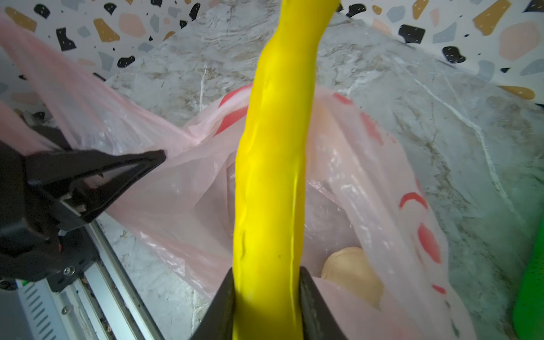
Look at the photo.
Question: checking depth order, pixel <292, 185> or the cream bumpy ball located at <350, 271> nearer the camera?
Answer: pixel <292, 185>

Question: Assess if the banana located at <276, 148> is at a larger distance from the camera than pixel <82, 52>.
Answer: no

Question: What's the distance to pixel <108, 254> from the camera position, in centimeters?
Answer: 31

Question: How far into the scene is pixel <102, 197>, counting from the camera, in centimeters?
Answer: 16

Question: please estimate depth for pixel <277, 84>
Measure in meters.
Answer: 0.08

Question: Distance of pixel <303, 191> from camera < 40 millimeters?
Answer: no

